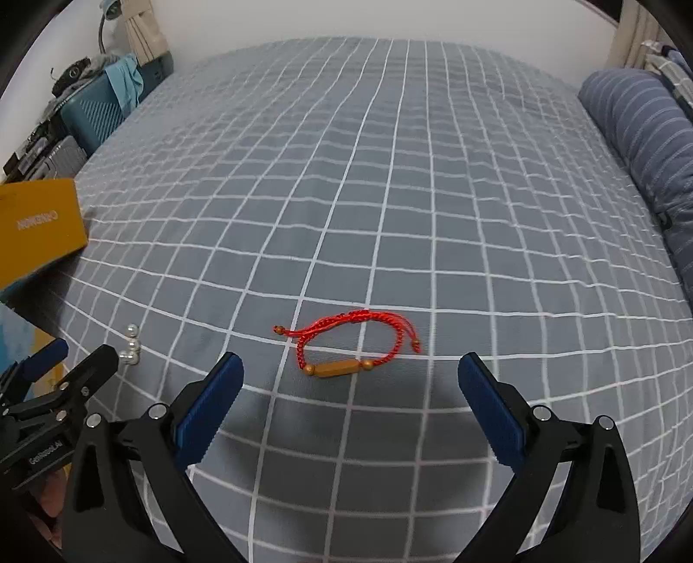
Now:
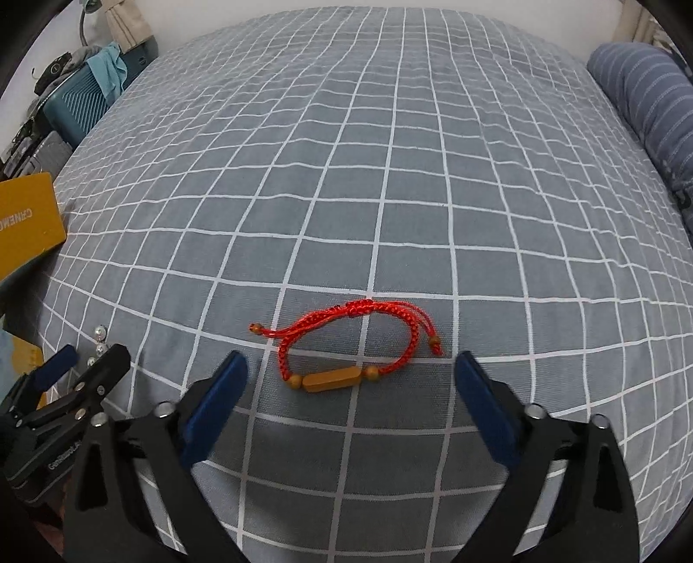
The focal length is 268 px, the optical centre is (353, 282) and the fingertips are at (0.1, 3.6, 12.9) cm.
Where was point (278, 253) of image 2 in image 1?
[296, 273]
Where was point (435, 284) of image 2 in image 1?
[418, 300]
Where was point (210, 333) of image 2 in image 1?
[240, 333]
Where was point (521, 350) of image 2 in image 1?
[485, 352]
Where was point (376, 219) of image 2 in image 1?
[373, 248]
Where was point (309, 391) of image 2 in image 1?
[319, 376]
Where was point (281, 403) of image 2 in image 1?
[297, 386]
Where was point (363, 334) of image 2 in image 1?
[361, 336]
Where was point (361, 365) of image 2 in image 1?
[359, 358]
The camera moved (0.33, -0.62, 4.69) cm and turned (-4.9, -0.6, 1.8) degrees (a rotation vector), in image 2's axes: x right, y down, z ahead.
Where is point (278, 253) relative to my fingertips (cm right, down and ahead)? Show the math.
In image 1: (296, 273)
Lens distortion: small
Without the rotation = (296, 273) rotated by (4.9, 0.6, -1.8) degrees = (298, 252)
Shift in x = 298 − 278 = 20 px
Pixels from centre = 298 − 353 = -55 px
Depth = (focal length × move right − pixels from centre × move ahead) ÷ shift = (268 × 0.33 − (-55) × 4.69) ÷ 20 = (88.44 − (-257.95)) ÷ 20 = 346.39 ÷ 20 = 17.3 cm
Right of the camera ≈ -5.0 cm
Down from the camera ≈ -1.9 cm
From the fingertips = (right, down, depth) − fingertips = (-5.0, -1.9, 17.3) − (0.1, 3.6, 12.9) = (-5.1, -5.5, 4.4) cm
If I closed now, would that point be between the fingertips? no
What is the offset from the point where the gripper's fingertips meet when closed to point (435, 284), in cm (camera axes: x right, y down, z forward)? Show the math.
In image 1: (418, 300)
Lens distortion: too large to triangulate
Depth by eye ≈ 15.1 cm
Right of the camera ≈ 4.8 cm
Down from the camera ≈ 0.1 cm
From the fingertips = (right, down, depth) − fingertips = (4.8, 0.1, 15.1) − (0.1, 3.6, 12.9) = (4.7, -3.5, 2.2) cm
If I closed now, would that point be between the fingertips? no
